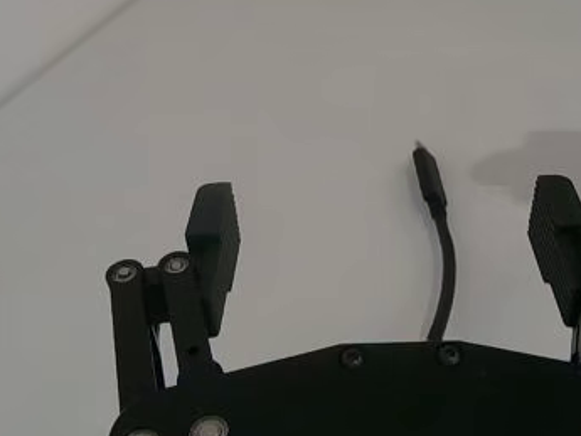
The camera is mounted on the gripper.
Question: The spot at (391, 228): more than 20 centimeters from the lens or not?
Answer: Yes

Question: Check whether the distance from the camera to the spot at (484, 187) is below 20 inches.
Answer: Yes

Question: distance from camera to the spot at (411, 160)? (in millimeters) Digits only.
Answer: 292

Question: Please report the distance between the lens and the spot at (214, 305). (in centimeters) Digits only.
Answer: 15.2

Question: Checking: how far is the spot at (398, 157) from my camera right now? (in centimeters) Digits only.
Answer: 29.6

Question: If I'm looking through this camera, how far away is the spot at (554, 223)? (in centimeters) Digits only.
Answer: 15.1

